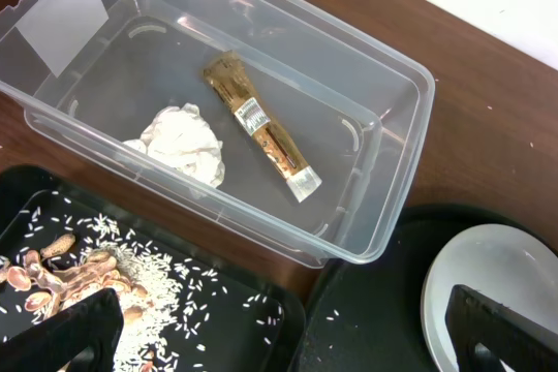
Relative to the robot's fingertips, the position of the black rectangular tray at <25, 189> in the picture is higher.
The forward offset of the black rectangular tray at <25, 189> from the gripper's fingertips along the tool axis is 18.3 cm.
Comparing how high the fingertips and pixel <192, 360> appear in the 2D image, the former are higher.
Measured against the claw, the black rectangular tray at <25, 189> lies left.
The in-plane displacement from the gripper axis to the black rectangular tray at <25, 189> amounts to 22.3 cm to the left and 5.5 cm down.
